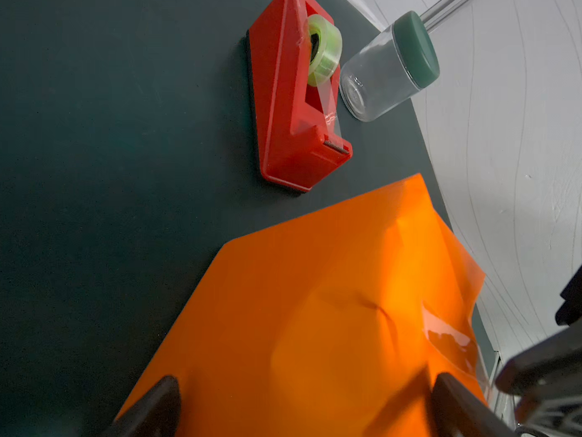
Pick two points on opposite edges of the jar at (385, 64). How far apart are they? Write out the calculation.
Physical size: about 8.3 cm
Endpoints: (370, 43), (409, 99)
Apparent size = sqrt((409 - 370)^2 + (99 - 43)^2) = 68 px
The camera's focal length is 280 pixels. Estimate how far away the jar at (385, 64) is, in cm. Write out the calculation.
Distance from the camera = focal length * physical size / apparent size = 280 * 8.3 / 68 = 34.2 cm
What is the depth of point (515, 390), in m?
0.12
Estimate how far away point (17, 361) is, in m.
0.12
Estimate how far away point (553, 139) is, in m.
0.54
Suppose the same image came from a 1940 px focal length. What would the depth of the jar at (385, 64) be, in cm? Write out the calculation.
Distance from the camera = focal length * physical size / apparent size = 1940 * 8.3 / 68 = 236.8 cm
